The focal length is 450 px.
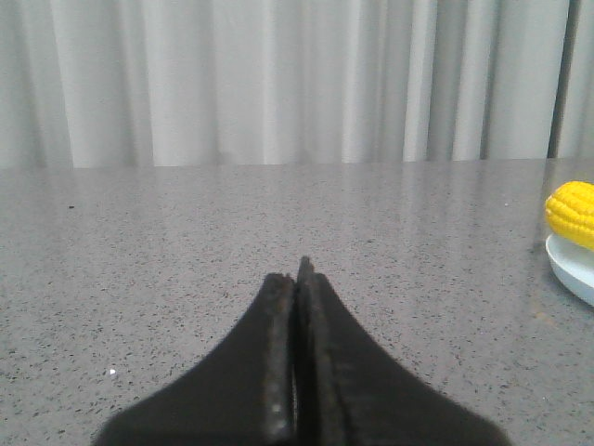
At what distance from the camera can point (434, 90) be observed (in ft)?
2.46

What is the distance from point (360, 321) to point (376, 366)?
0.784ft

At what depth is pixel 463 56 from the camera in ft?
2.40

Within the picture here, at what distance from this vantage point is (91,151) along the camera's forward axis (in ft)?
2.46

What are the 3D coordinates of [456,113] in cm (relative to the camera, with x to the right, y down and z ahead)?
(26.5, -14.8, 76.4)

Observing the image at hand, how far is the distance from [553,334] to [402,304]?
95 millimetres

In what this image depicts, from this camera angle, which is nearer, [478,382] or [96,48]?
[478,382]

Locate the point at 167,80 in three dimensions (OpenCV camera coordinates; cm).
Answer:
(-20.4, -19.1, 71.5)

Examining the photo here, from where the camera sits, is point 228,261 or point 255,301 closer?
point 255,301

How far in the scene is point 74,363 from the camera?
0.883 feet

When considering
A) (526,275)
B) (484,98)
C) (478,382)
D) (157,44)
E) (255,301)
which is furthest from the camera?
(484,98)

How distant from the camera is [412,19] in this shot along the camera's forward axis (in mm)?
711

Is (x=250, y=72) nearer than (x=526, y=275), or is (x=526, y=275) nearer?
(x=526, y=275)

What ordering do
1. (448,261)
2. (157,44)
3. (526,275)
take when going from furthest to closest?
(157,44) > (448,261) > (526,275)

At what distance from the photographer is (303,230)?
0.47 metres

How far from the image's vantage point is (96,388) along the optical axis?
24.8cm

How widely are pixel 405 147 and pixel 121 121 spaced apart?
1.561 feet

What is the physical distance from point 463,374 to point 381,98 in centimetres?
56.5

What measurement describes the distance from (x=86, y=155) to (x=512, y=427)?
0.72m

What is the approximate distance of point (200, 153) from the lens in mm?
762

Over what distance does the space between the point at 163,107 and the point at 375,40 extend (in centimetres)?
35.1

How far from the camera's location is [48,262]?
40.4 centimetres

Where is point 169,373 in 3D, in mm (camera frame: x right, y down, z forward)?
(-73, 97, 260)
